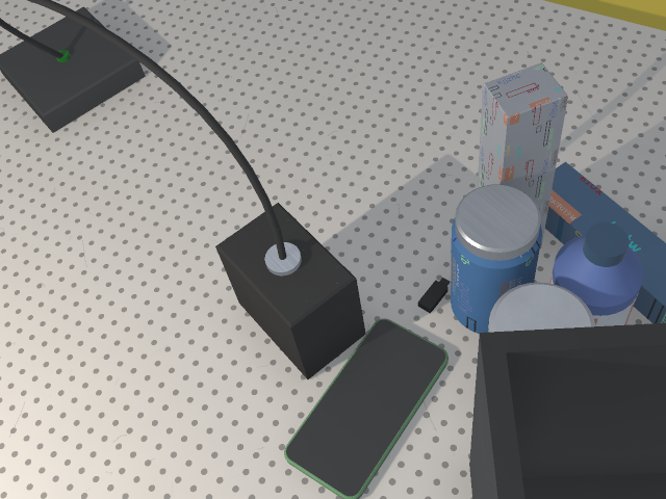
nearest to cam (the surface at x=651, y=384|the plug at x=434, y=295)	The surface at x=651, y=384.
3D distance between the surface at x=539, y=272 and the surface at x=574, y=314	15.1 centimeters.
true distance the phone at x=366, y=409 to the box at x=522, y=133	25.1 centimeters.
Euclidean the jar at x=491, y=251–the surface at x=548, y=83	12.6 centimeters.
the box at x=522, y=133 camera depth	58.7 centimeters.
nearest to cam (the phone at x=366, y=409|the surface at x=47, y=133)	The phone at x=366, y=409.
